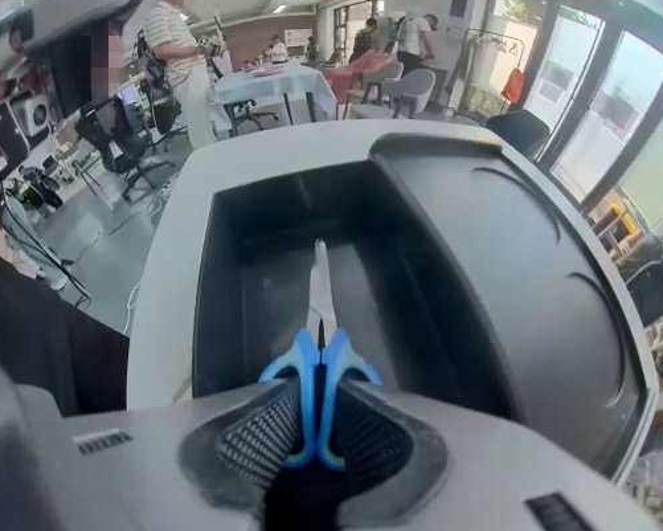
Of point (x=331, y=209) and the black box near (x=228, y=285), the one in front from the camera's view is the black box near (x=228, y=285).
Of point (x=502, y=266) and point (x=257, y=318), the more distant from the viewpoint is point (x=257, y=318).
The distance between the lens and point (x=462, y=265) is 9.0 cm.
